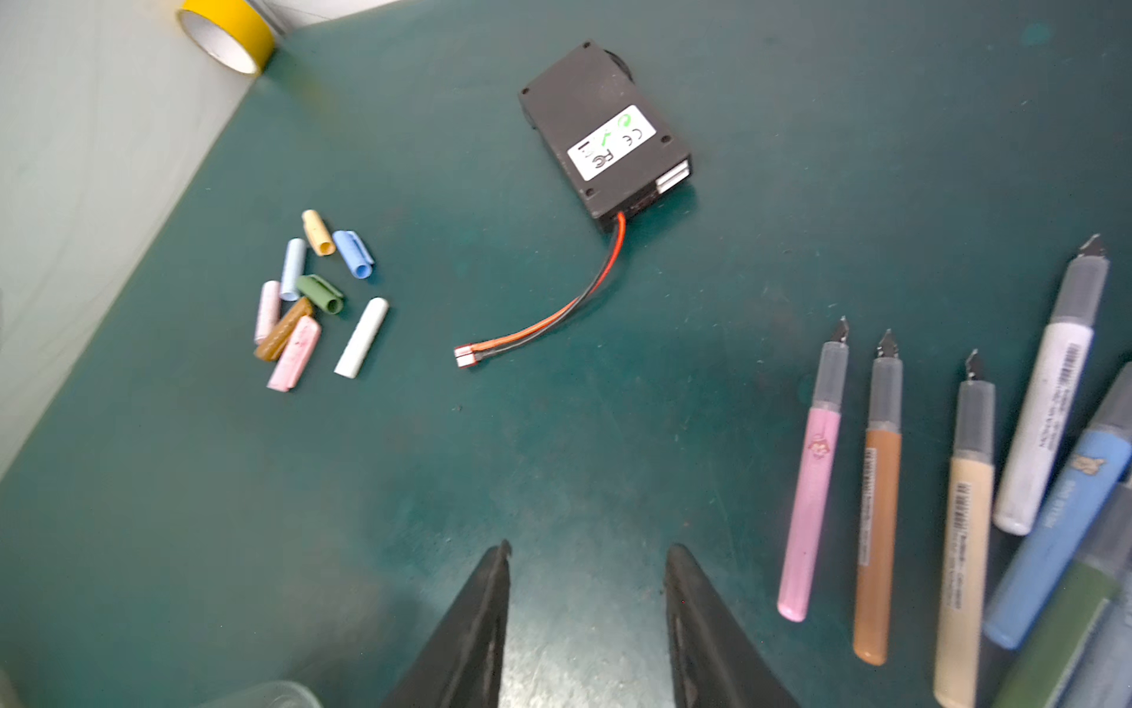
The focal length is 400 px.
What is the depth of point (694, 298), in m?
0.23
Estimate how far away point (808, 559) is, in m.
0.16
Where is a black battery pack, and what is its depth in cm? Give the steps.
Pixel: (606, 134)
Edge pixels: (561, 165), (647, 101)
Size in pixels = sqrt((647 - 561)^2 + (165 - 101)^2) = 107 px
Actual size ≈ 6.6 cm
Depth = focal length * actual size / size in pixels = 400 * 6.6 / 107 = 24.7 cm
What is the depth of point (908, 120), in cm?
21.9
